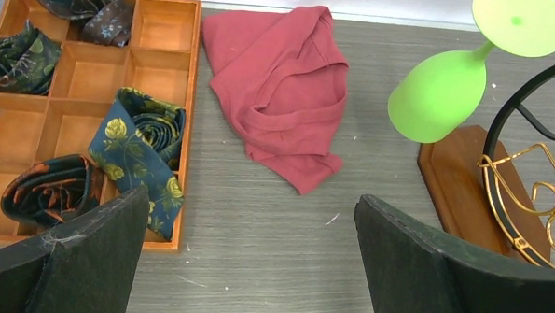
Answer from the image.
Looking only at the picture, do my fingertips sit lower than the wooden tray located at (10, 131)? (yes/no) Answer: yes
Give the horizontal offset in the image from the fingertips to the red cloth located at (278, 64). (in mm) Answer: right by 31 mm
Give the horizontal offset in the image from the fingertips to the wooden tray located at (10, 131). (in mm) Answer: left by 316 mm
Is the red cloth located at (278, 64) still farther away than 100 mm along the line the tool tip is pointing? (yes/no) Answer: yes
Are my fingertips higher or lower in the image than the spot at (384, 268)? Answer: higher
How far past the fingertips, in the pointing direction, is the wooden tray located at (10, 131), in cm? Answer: roughly 23.7 cm
